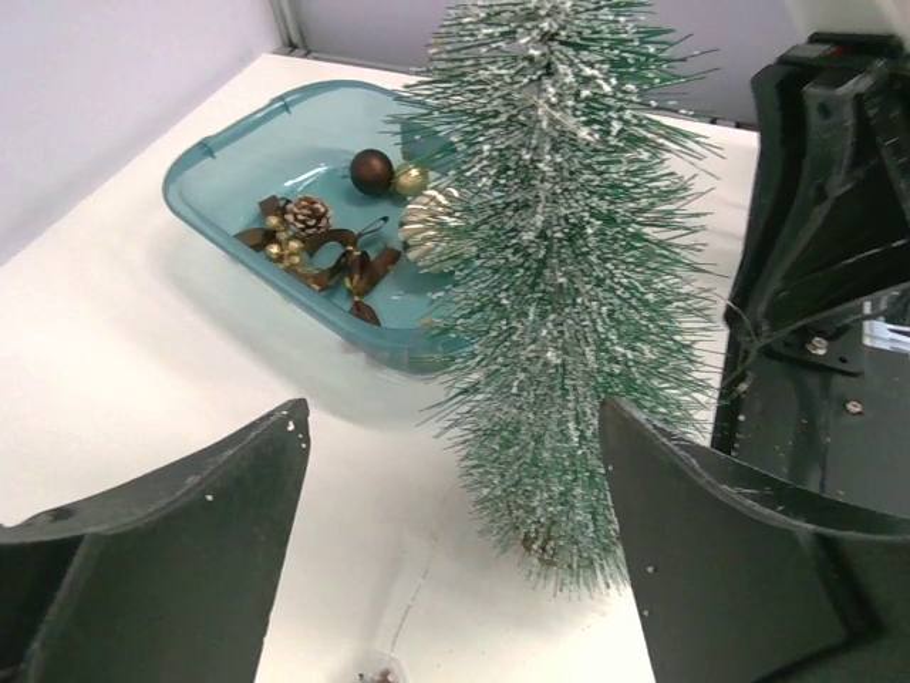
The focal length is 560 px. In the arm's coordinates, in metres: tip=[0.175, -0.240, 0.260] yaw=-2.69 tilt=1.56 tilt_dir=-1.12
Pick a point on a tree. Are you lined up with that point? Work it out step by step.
Tree: pixel (576, 305)
Going straight down, the gripper lands at: (487, 627)
Gap right in the picture ≈ 0.040 m
Gap up in the picture ≈ 0.048 m
Picture right, in the arm's axes = (cos(yaw), sin(yaw)) = (cos(-2.69), sin(-2.69)) = (-0.900, -0.436)
Picture up, in the arm's axes = (-sin(yaw), cos(yaw)) = (0.436, -0.900)
Move = gap right × picture right + gap up × picture up = 0.040 × (-0.900, -0.436) + 0.048 × (0.436, -0.900) = (-0.015, -0.061) m
Target = tip + move = (0.175, -0.240) + (-0.015, -0.061) = (0.160, -0.301) m
Distance to move = √((-0.015)² + (-0.061)²) = 0.063 m
Lined up (within 0.02 m)? 0.063 ≥ 0.02, so no
